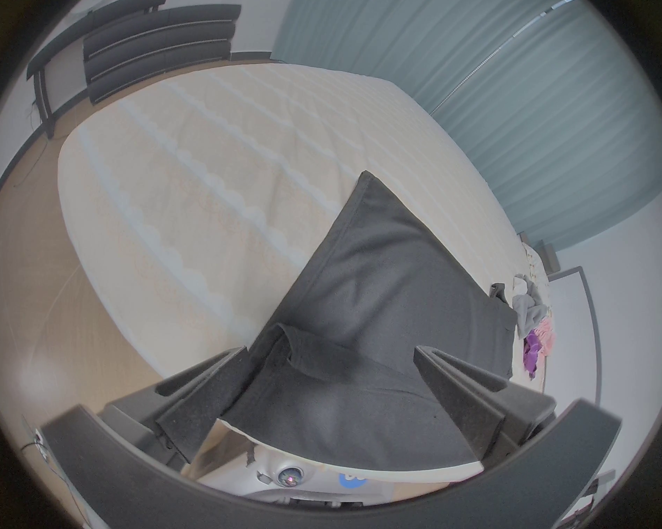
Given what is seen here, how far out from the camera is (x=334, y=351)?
149 mm

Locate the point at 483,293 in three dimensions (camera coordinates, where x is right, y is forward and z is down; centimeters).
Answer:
(33.5, 32.2, 6.4)

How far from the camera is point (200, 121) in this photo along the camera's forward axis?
162mm

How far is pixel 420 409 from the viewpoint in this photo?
6.72 inches

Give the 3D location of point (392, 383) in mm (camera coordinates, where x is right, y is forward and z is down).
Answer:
(65, 165, 126)

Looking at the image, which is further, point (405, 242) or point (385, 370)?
point (405, 242)

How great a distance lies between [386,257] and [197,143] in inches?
10.21

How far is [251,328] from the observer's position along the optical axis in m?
0.132

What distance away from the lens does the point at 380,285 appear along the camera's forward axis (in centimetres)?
19.4

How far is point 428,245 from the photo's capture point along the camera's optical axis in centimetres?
26.2

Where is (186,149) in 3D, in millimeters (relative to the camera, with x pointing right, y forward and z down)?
(-158, 144, -125)

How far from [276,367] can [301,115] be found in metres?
0.349

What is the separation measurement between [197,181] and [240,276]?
0.107 m

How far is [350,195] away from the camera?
0.714ft

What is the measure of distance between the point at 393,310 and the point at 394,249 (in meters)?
0.077

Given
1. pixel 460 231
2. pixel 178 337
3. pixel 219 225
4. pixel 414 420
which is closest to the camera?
pixel 178 337

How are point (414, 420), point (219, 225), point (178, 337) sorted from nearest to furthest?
point (178, 337)
point (219, 225)
point (414, 420)

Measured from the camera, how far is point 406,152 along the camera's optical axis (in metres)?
0.369

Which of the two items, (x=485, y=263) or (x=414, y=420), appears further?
(x=485, y=263)

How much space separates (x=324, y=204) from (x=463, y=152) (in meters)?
1.573

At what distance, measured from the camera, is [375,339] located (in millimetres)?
171

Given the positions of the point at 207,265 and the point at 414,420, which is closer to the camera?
the point at 207,265

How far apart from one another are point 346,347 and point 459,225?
1.306 ft
